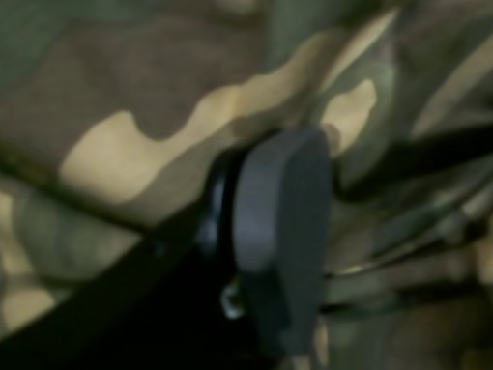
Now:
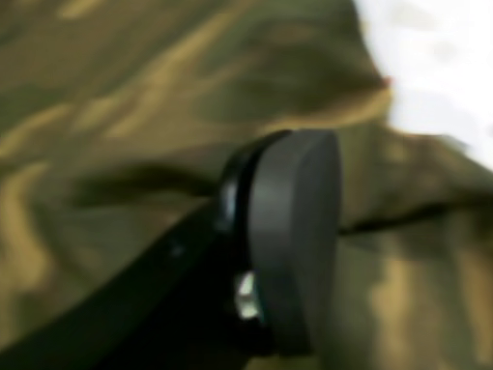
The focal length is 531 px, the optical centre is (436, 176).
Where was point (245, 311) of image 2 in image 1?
on the gripper
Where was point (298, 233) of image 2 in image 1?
on the gripper
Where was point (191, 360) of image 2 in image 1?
on the gripper
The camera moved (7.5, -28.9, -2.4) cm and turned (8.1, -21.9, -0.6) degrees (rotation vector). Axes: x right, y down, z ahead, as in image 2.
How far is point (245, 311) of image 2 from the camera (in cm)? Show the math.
In image 1: it moves with the camera, so can't triangulate
Depth by eye ≈ 8.5 cm
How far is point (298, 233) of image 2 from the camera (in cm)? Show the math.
In image 1: it moves with the camera, so can't triangulate
Depth by eye ≈ 8.4 cm
